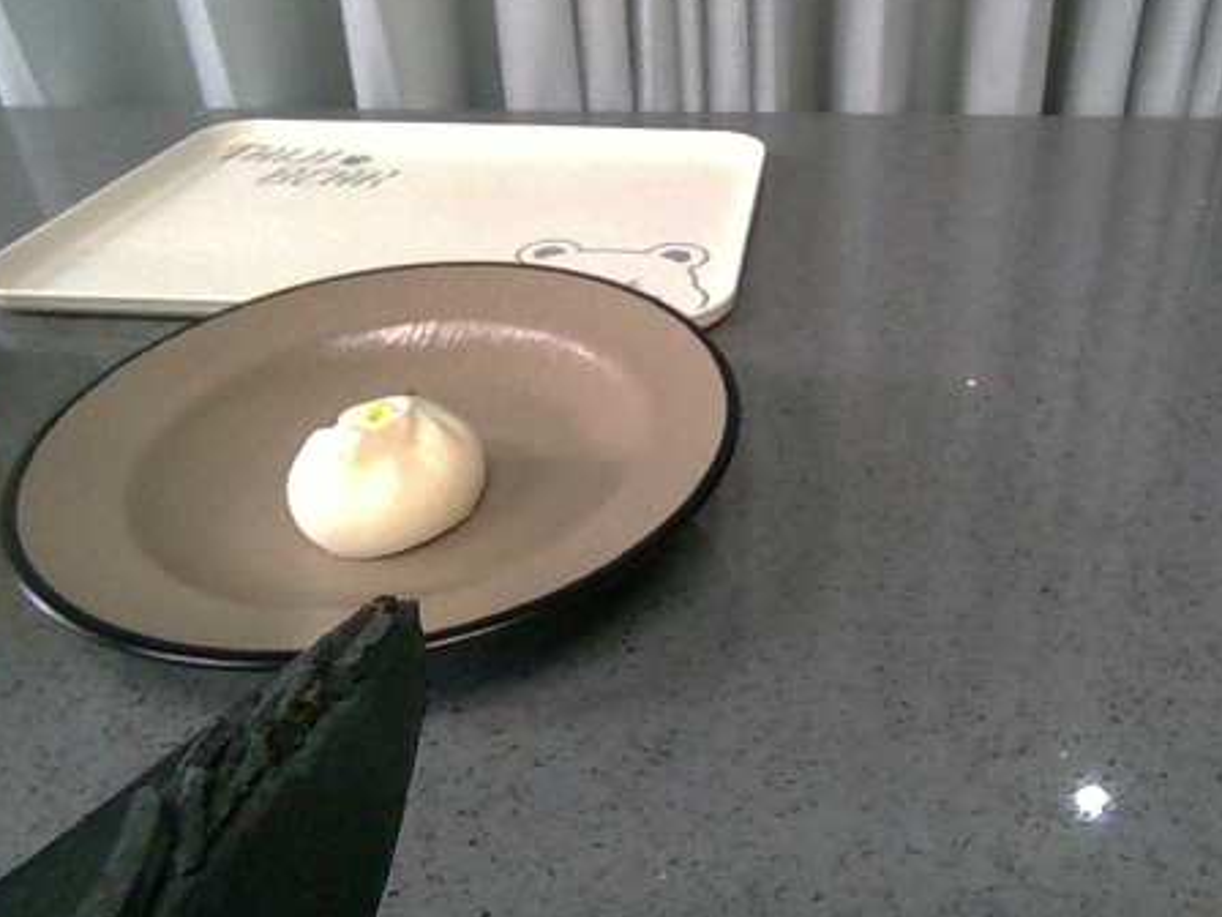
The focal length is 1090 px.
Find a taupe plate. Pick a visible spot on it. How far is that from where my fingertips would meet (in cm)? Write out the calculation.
Where the fingertips would meet: at (839, 631), depth ≈ 10.0 cm
Taupe plate: at (148, 530), depth ≈ 32.1 cm
Ahead = object depth − fingertip depth = 32.1 − 10.0 = 22.1 cm
Right of the fingertips ≈ -18.8 cm
Down from the fingertips ≈ 2.0 cm
Straight-line distance = √(ahead² + right² + down²) = √(22.1² + (-18.8)² + 2.0²) = 29.1 cm
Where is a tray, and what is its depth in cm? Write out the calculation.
Location: (257, 208)
Opposite edges: (62, 215), (749, 225)
Size in pixels = √((749 − 62)² + (225 − 215)²) = 687 px
Physical size ≈ 37.3 cm
Distance from the camera = focal length × physical size ÷ size in pixels = 1090 × 37.3 ÷ 687 = 59.2 cm
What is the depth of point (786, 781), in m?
0.281
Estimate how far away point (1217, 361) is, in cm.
47.8
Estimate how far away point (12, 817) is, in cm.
27.1
